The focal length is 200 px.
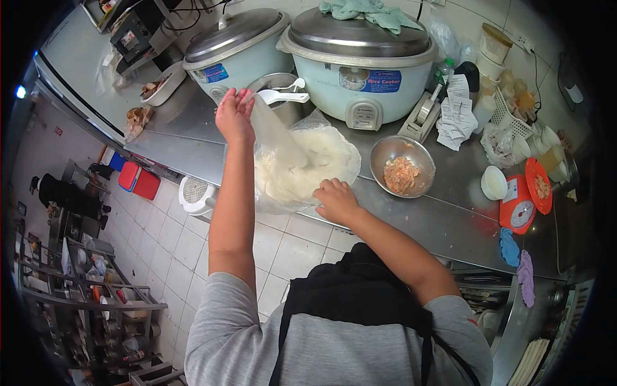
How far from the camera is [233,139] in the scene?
0.304 meters

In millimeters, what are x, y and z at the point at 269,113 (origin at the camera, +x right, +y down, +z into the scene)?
(-79, -175, 400)

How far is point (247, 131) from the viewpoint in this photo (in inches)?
12.60

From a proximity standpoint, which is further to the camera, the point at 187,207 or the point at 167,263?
the point at 167,263

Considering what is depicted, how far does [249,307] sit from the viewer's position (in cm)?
23.6

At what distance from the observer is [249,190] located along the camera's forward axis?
33.3 cm

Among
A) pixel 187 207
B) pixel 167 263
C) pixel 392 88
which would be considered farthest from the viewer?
pixel 167 263

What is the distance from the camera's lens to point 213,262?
29.0 centimetres

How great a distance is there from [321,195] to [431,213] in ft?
0.978

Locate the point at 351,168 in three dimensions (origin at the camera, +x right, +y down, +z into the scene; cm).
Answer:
(11.7, -6.7, 49.9)

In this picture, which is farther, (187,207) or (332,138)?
(187,207)

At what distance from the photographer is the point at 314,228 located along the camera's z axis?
1308 mm

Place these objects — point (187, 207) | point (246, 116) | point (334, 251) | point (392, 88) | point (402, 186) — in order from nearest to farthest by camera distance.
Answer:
point (246, 116) < point (392, 88) < point (402, 186) < point (187, 207) < point (334, 251)

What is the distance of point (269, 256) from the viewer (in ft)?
4.231

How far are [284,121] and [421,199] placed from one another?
17.92 inches

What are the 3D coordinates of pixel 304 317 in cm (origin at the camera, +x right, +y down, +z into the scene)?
(-0.1, 15.1, 20.8)

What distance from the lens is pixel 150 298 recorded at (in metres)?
1.285

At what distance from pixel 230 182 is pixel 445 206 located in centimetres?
51.9

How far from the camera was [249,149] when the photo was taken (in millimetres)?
331

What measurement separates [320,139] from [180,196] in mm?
995

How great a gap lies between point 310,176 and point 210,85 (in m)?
0.494

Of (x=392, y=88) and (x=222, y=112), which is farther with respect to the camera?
(x=392, y=88)

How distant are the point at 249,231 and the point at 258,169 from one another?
10.68 inches
